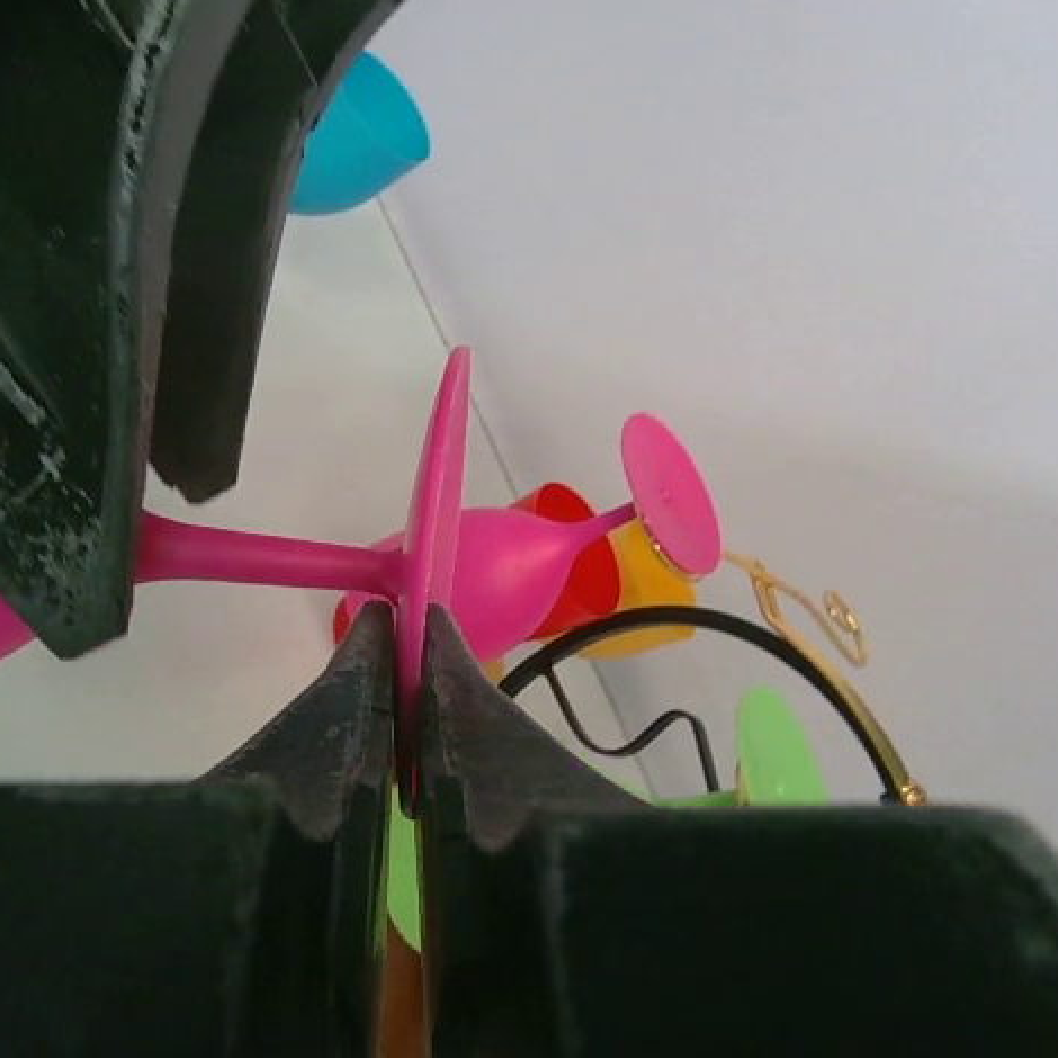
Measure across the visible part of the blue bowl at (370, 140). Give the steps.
True span ≈ 9.5 cm
Opposite edges: (327, 212), (404, 87)
Span in the image = √((404 − 327)² + (212 − 87)²) = 147 px
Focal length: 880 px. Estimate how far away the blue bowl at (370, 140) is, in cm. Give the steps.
Depth = focal length × true span ÷ span in the image = 880 × 9.5 ÷ 147 = 56.9 cm
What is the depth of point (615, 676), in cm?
82.0
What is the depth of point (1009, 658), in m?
0.630
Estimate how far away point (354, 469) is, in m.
0.652
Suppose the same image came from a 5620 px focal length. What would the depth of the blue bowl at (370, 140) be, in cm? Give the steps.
Depth = focal length × true span ÷ span in the image = 5620 × 9.5 ÷ 147 = 363.2 cm
